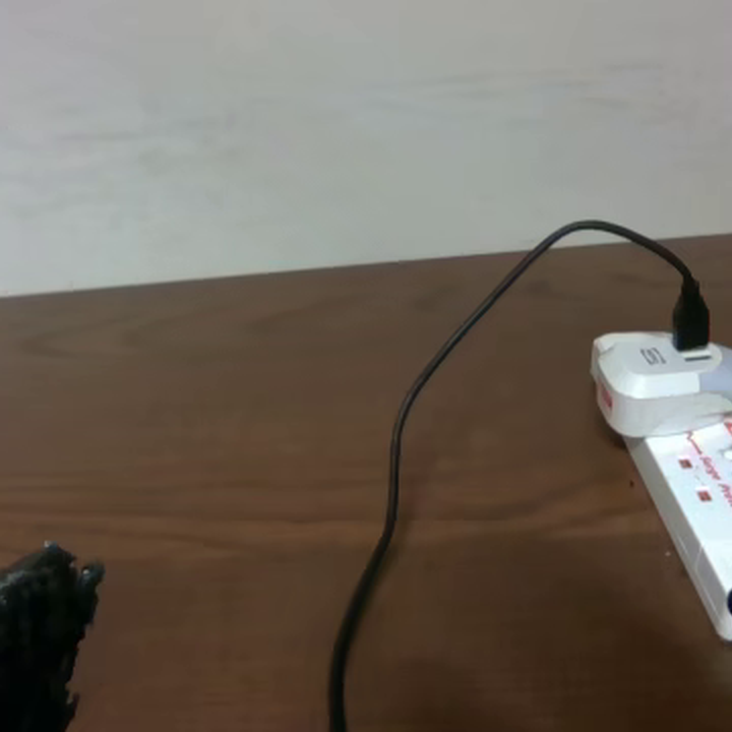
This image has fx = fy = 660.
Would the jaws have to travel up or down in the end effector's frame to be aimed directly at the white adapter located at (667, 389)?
In the gripper's own frame, the vertical direction toward the white adapter located at (667, 389) is down.
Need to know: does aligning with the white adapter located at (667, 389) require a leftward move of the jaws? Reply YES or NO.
NO
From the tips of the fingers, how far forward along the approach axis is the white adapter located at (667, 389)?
The axial distance from the jaws to the white adapter located at (667, 389) is 21.8cm.
